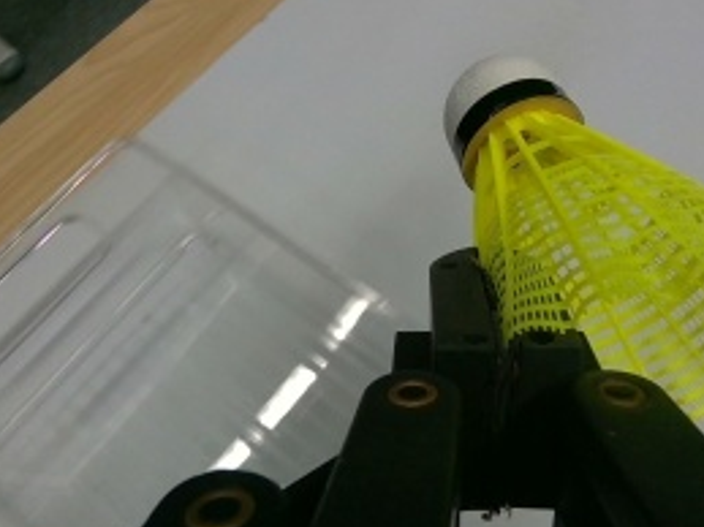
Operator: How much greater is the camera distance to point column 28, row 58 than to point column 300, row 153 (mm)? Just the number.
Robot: 1040
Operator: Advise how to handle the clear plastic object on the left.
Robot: Grip it gently by an edge, since the clear plastic could scratch or crack.
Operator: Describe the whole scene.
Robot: A black gripper is at a yellow shuttlecock with a white and black tip, above a pale surface. A clear plastic container lies to the left, reflecting bright light. A strip of light wood and a patch of dark floor show in the upper left corner.
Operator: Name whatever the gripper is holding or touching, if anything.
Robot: A yellow shuttlecock.
